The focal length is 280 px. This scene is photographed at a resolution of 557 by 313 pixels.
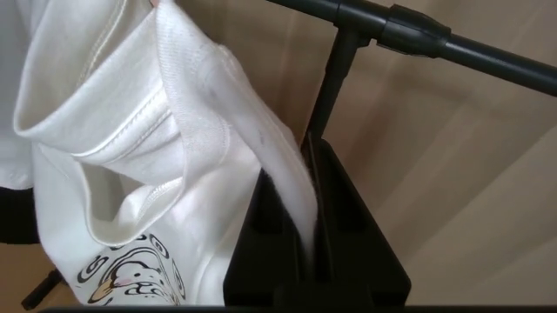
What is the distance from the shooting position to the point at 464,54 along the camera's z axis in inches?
8.30

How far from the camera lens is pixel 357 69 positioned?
1.708 feet

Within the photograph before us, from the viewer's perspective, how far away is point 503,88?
1.425 feet

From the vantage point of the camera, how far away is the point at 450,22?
409 mm

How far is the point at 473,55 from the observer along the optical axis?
210 millimetres

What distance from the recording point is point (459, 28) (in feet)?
1.338

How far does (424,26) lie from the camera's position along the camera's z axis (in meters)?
0.210

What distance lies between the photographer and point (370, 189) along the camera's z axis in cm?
71.5

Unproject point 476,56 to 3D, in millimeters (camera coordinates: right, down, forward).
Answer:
(153, -77, 209)

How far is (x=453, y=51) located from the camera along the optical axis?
0.212 m
